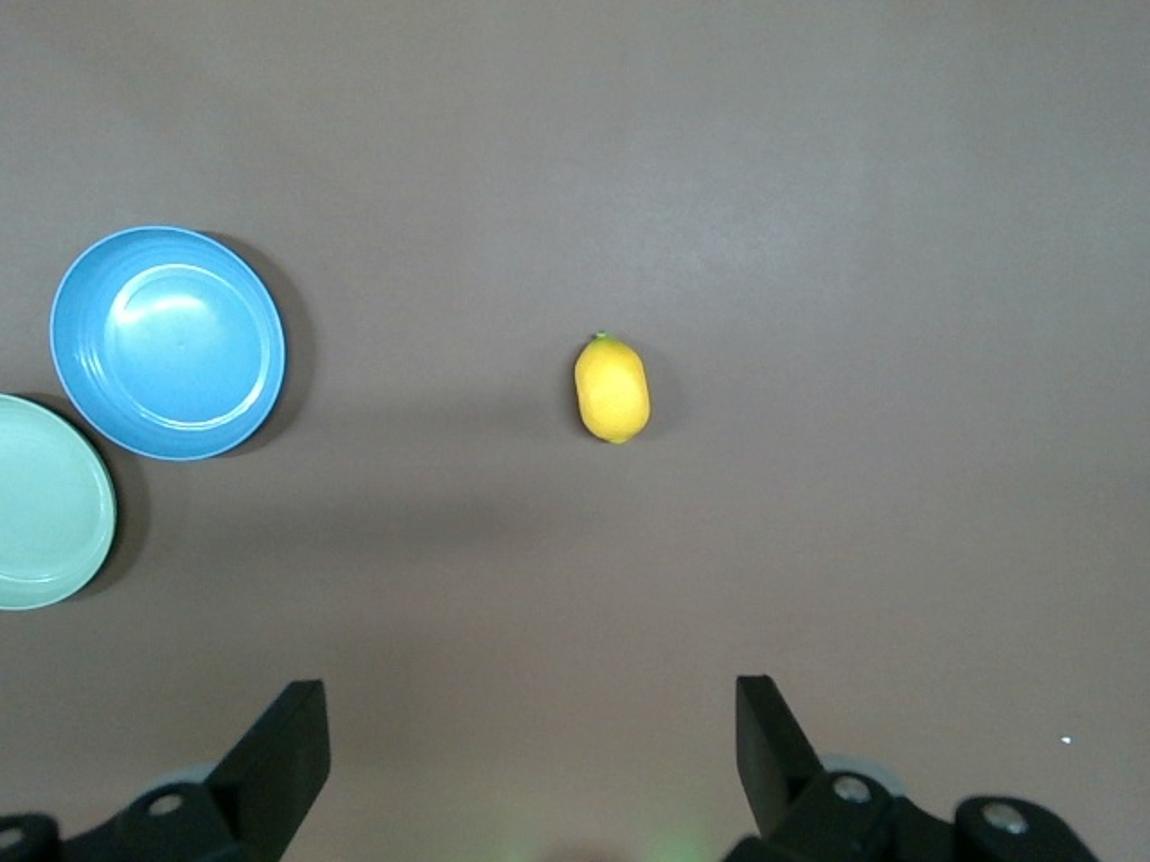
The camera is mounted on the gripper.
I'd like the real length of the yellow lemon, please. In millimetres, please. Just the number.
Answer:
94
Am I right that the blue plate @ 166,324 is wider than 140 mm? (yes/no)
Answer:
Yes
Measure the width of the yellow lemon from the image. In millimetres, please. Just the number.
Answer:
57
